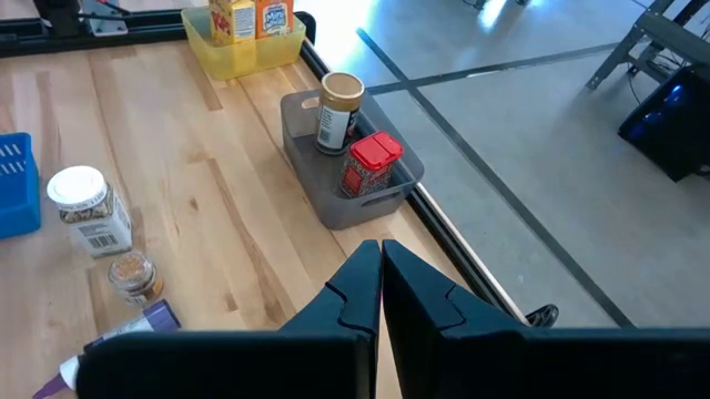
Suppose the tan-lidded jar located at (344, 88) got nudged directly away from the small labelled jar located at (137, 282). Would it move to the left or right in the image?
Right.

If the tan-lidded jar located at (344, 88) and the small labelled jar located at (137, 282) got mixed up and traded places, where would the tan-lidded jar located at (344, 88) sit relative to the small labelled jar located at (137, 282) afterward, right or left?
Left.

